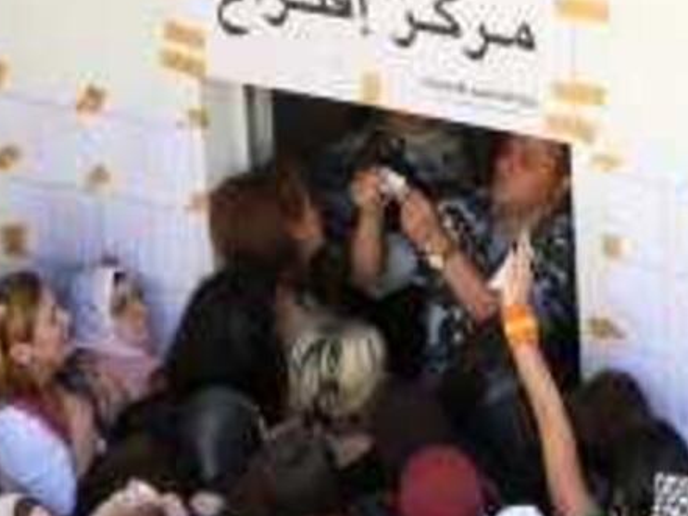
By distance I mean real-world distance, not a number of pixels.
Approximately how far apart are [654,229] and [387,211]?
3.07 ft

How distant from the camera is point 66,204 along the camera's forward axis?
36.9ft

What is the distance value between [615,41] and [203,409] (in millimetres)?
1414

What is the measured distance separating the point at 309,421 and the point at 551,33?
1175mm

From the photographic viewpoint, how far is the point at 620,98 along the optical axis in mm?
9992

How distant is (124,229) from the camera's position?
1114 centimetres

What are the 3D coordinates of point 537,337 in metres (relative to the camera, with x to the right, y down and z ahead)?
(0.50, 0.20, 10.16)

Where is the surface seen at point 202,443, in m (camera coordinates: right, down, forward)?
(-0.36, 0.47, 10.08)

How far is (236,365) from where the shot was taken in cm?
1048

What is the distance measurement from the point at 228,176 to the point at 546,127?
3.70 ft

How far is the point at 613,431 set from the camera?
9916mm

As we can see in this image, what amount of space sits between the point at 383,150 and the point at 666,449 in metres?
1.58

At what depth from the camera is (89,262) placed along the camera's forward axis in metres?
11.2

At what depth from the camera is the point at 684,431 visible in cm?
1018

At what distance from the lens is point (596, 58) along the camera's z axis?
10009mm

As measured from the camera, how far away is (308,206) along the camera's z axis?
10691 millimetres

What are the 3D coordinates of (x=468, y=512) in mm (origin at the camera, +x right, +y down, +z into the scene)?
(300, 610, 9472)

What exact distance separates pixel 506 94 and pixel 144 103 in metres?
1.22
